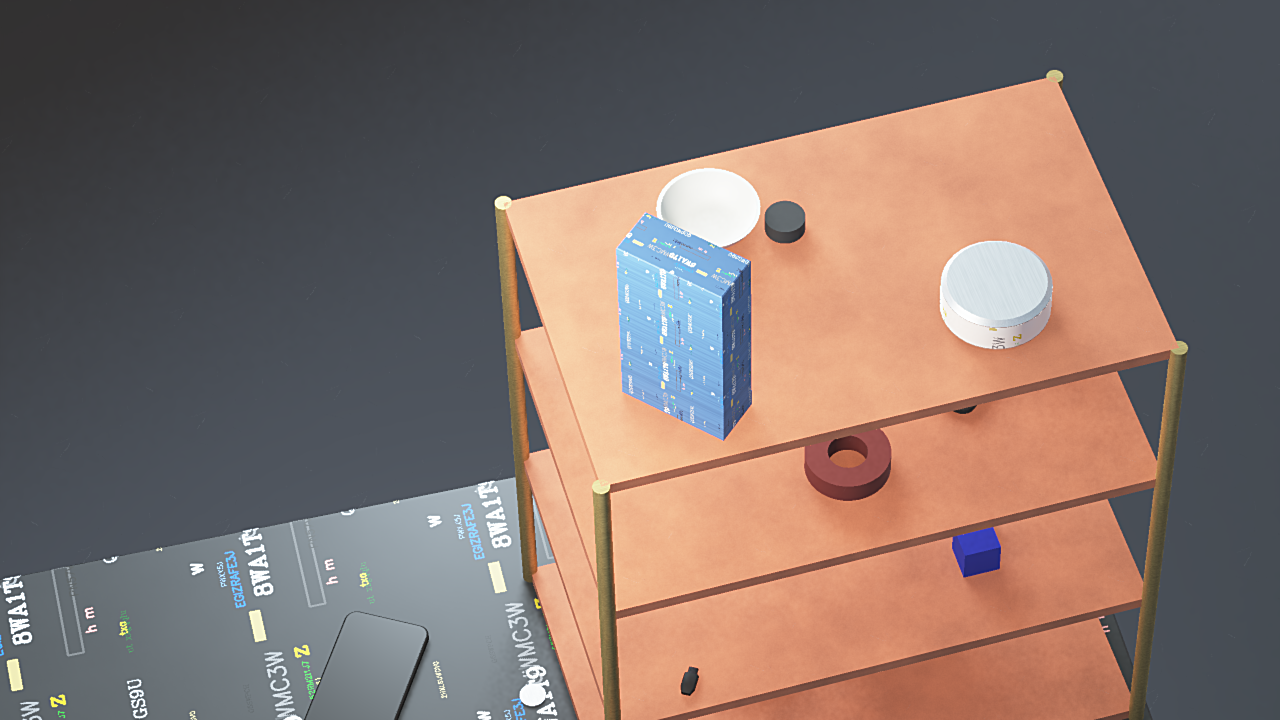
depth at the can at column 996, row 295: 11.0 ft
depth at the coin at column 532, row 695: 12.5 ft
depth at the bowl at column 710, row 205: 11.4 ft
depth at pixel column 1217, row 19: 17.6 ft
